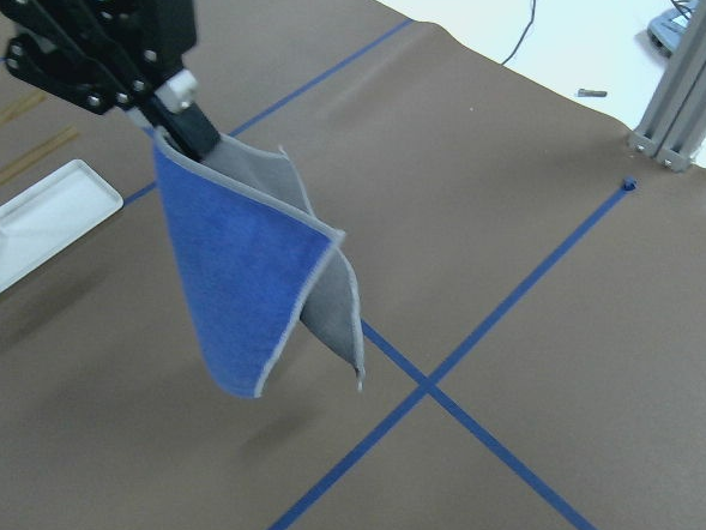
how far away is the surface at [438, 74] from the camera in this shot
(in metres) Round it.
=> 0.74 metres or so.
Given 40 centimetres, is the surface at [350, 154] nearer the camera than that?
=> no
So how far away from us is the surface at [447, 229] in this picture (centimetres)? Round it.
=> Approximately 60 centimetres.
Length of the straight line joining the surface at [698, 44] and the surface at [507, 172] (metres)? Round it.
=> Just about 0.21 metres.
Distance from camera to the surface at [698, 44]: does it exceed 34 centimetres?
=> yes
